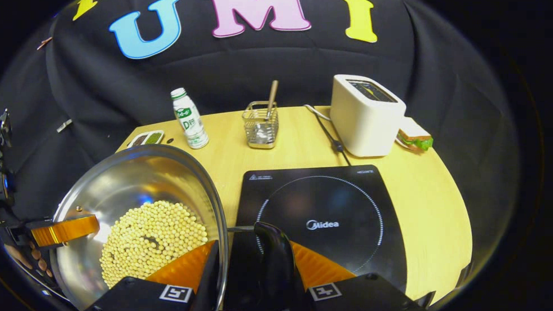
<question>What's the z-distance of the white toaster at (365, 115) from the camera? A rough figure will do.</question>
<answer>35 cm</answer>
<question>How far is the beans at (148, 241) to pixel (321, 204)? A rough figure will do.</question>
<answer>26 cm</answer>
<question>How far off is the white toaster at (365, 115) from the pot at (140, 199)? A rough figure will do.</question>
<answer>44 cm</answer>
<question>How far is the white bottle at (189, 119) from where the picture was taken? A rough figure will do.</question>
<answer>44 cm</answer>
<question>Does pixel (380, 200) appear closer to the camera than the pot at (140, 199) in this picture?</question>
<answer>Nope</answer>
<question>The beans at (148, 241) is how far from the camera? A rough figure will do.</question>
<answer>15 cm</answer>
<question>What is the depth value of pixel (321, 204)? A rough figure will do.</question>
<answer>28 cm</answer>
